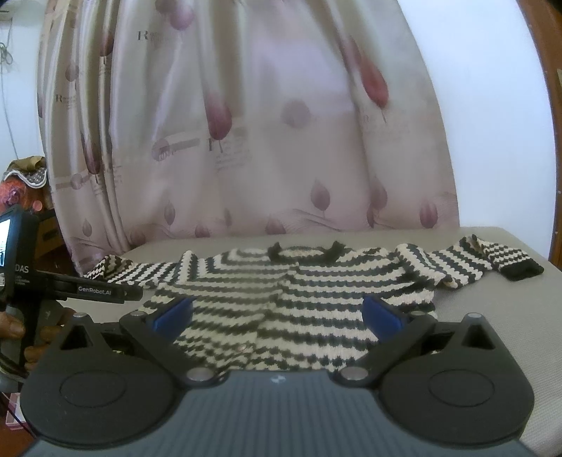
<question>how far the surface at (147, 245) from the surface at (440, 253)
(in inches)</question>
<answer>Approximately 35.4 in.</answer>
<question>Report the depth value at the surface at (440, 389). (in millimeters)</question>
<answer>Approximately 43 mm.</answer>
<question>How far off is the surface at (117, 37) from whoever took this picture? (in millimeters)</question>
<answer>Approximately 593 mm.</answer>
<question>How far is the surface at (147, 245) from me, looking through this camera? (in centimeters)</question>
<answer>Approximately 85.2 cm.</answer>
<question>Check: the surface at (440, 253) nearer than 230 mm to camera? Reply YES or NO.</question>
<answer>NO.</answer>
